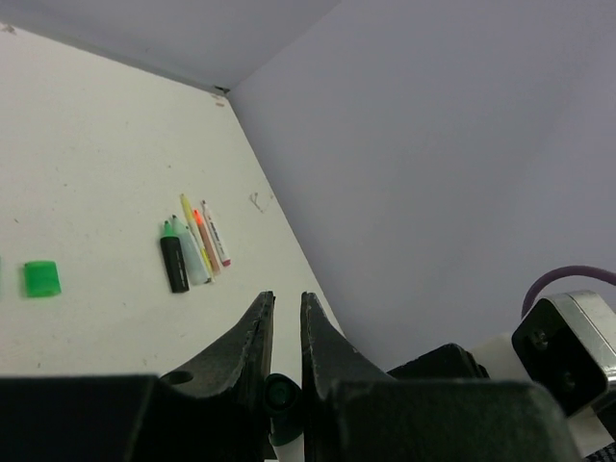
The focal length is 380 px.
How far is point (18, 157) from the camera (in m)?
0.38
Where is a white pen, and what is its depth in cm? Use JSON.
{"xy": [221, 247], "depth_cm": 58.1}
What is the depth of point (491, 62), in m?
0.69
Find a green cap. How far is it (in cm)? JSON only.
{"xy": [41, 278], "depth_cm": 33.7}
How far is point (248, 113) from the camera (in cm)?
89.5
